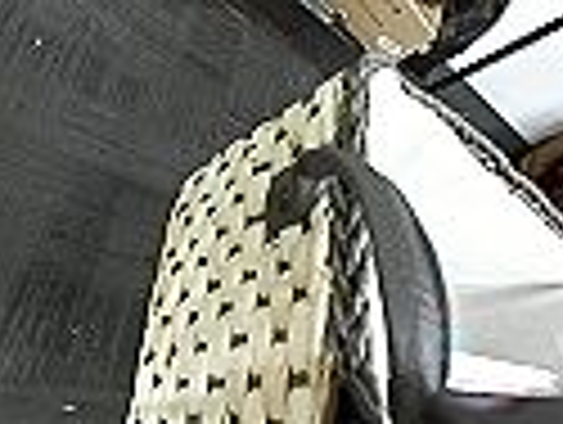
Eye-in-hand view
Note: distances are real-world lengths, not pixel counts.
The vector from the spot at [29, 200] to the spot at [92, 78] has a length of 10 in.
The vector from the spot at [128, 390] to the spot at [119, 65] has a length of 23 in.
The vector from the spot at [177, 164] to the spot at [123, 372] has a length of 15 in.
